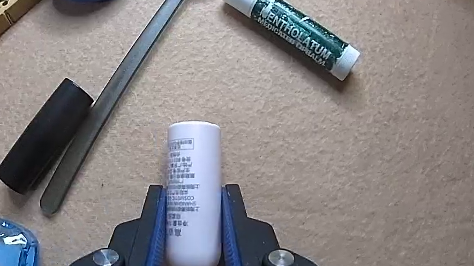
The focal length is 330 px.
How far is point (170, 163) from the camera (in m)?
0.12
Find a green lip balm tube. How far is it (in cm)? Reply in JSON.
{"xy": [291, 27], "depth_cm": 13.8}
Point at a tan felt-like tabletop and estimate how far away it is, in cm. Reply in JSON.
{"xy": [431, 166], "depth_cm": 12.6}
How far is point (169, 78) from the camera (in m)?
0.15
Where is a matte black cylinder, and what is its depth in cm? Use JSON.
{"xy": [44, 137], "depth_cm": 12.5}
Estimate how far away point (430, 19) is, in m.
0.15
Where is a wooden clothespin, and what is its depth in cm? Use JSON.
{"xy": [7, 13], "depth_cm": 15.4}
